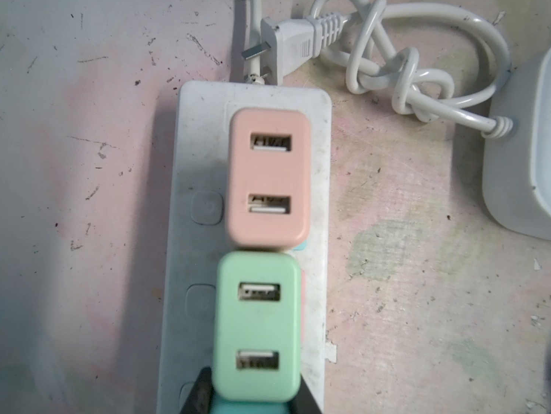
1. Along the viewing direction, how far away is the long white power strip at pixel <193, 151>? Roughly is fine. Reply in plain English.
The scene depth at the long white power strip at pixel <193, 151> is 0.12 m.
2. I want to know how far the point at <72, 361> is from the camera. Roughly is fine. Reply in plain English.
In this image, the depth of the point at <72, 361> is roughly 0.12 m.
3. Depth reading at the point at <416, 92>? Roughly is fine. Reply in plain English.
The point at <416, 92> sits 0.15 m from the camera.
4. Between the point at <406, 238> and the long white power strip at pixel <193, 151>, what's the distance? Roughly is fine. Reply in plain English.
The distance from the point at <406, 238> to the long white power strip at pixel <193, 151> is 0.13 m.
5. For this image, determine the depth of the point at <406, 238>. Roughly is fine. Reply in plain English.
The point at <406, 238> has a depth from the camera of 0.16 m.
